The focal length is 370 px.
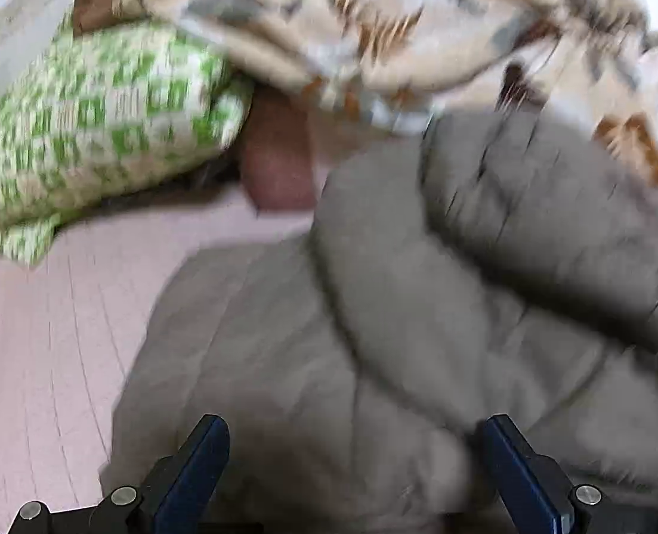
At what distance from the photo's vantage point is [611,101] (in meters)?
0.310

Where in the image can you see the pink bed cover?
(31, 351)

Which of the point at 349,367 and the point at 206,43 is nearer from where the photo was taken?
the point at 349,367

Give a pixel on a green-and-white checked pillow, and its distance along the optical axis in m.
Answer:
[103,124], 0.302 m

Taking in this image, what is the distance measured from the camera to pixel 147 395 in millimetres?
149

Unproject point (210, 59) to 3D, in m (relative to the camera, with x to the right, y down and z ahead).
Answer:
(-0.115, -0.202, 0.301)

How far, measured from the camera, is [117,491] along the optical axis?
65 mm

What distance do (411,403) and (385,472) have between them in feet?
0.085

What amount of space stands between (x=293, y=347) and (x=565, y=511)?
11.6cm

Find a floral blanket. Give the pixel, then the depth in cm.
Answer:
(419, 23), 36.3 cm

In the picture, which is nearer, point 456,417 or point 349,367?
point 456,417

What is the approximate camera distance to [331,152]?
0.390 meters

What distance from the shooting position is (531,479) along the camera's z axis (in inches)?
2.62

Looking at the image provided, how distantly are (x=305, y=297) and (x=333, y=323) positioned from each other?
27mm

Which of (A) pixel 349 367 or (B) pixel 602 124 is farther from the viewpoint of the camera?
(B) pixel 602 124

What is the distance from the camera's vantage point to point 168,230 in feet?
1.285

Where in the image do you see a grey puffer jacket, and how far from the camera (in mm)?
(360, 351), 135 mm

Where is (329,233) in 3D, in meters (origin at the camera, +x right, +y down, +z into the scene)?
(0.000, -0.016, 0.174)

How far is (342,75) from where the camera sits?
1.064 feet

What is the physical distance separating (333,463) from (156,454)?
0.076m

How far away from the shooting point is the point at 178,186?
0.451 m
